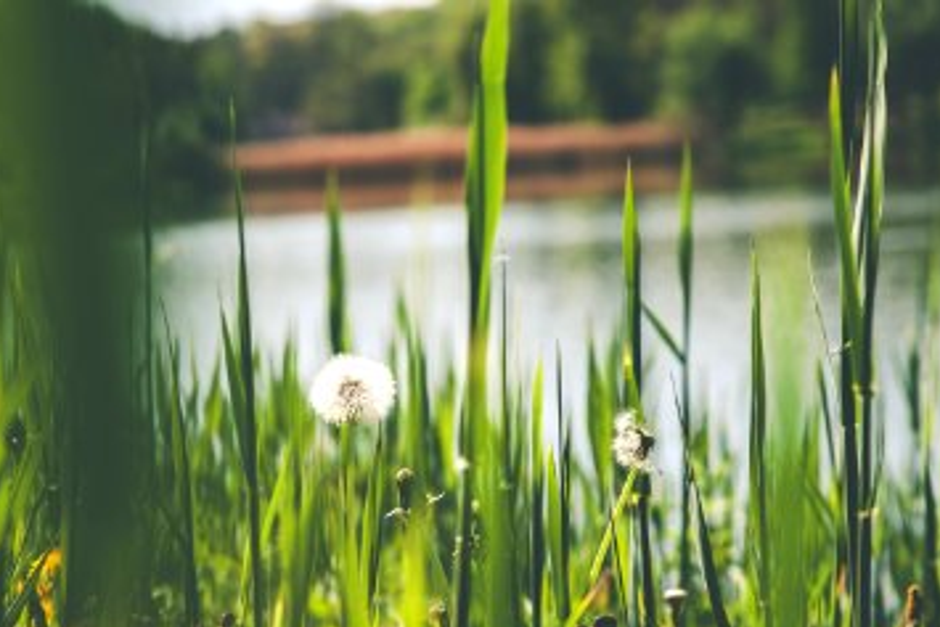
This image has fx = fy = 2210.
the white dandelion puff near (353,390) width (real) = 3.8 centimetres
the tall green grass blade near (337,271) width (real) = 0.8 centimetres
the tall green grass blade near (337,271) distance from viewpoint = 135.5 centimetres
